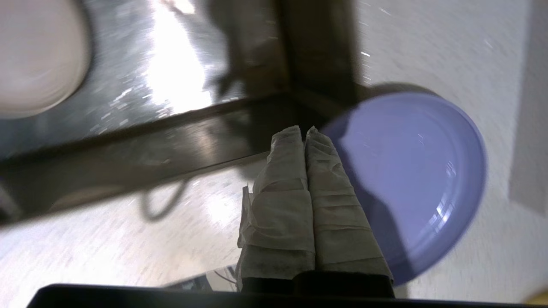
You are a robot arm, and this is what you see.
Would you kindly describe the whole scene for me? A gripper with two pale, wrapped-looking fingers reaches in from the bottom of the view. A round purple plate lies on a light surface to the right, and a shiny metal tray or basin takes up the upper left with a pale round item in it. The picture is somewhat blurry, with bright reflections on the metal.
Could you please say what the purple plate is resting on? The purple plate is on a light-coloured, speckled surface.
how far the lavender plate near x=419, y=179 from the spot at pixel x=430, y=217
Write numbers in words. Four centimetres.
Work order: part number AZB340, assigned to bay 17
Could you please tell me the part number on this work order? AZB340
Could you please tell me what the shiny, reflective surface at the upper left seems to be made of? It seems to be made of metal.
